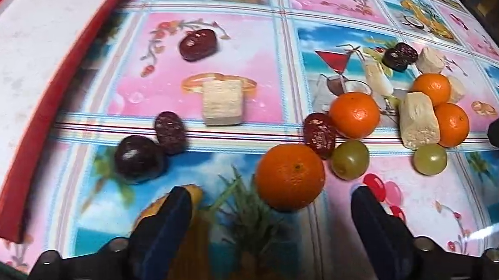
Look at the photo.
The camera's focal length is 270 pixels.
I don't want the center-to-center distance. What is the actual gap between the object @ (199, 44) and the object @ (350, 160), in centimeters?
11.7 cm.

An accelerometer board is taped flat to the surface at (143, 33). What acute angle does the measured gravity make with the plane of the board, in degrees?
90°.

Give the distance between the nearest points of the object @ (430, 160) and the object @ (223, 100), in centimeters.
12.4 cm.

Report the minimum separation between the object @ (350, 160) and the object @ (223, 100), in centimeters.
5.9 cm.

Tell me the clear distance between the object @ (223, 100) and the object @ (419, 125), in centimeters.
11.7 cm.

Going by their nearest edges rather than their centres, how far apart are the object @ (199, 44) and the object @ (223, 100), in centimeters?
4.7 cm.

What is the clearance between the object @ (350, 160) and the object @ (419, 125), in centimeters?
4.8 cm.

